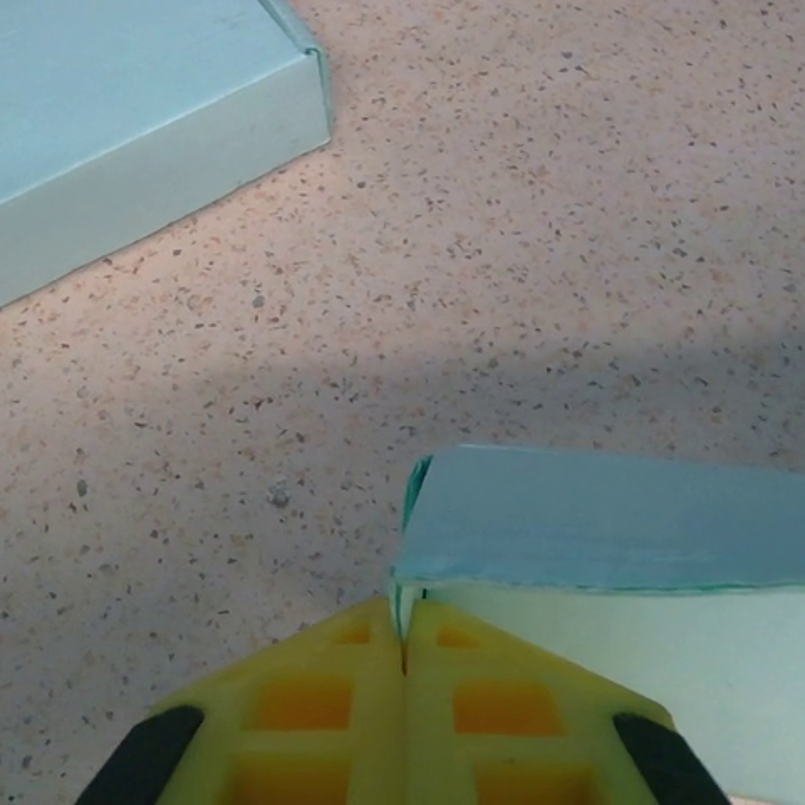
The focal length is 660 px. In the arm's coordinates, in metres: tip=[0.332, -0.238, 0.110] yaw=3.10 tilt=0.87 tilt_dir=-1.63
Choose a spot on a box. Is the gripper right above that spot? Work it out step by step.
Box: pixel (39, 133)
Where the gripper would land: (403, 659)
Offset right in the image ≈ -0.120 m
Offset up in the image ≈ 0.156 m
Image right, in the arm's axes = (cos(yaw), sin(yaw)) = (cos(3.10), sin(3.10)) = (-0.999, 0.042)
Image up, in the arm's axes = (-sin(yaw), cos(yaw)) = (-0.042, -0.999)
Move = offset right × image right + offset up × image up = -0.120 × (-0.999, 0.042) + 0.156 × (-0.042, -0.999) = (0.113, -0.161) m
Target = tip + move = (0.332, -0.238) + (0.113, -0.161) = (0.445, -0.399) m
Distance to move = √(0.113² + (-0.161)²) = 0.197 m
Lined up (within 0.02 m)? 0.197 ≥ 0.02, so no
